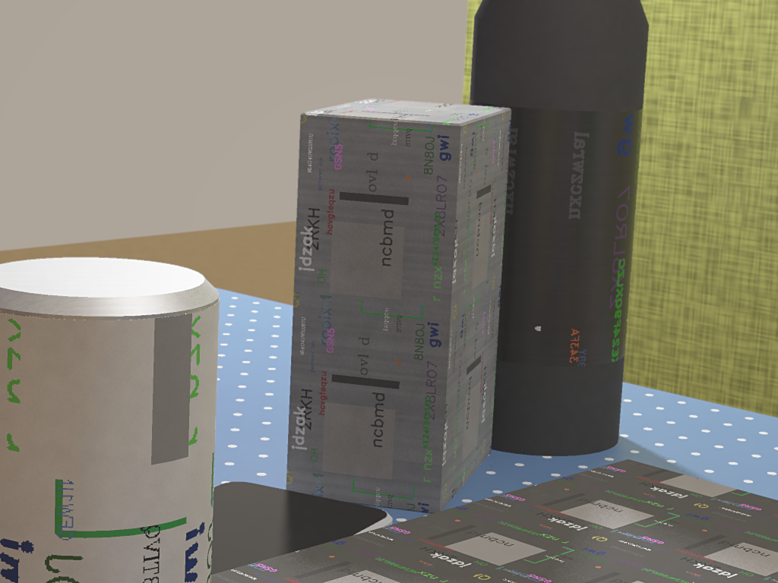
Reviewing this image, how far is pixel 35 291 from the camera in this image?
1.430 ft

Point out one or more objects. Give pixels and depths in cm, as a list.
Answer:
- box (396, 300): 66.5 cm

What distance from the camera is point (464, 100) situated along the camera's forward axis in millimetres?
1335

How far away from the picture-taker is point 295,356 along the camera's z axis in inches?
26.75

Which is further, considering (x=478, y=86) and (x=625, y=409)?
(x=625, y=409)

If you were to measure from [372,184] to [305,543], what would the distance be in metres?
0.14

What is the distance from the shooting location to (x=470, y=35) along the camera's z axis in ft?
4.34

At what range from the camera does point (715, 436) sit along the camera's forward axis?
2.667 ft

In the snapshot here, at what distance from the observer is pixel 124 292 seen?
0.44 metres

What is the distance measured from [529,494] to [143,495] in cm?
20.0

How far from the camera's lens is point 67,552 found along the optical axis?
0.44 metres

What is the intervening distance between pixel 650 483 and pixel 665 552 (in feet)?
0.25

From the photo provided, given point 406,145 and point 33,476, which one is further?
point 406,145

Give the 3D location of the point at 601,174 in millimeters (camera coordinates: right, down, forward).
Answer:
(90, -50, 747)

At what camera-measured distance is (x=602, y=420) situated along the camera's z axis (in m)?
0.77

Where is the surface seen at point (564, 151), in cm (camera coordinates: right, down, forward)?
(7.4, -5.9, 74.1)

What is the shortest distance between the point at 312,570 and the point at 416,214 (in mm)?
179

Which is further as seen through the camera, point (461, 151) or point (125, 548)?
point (461, 151)
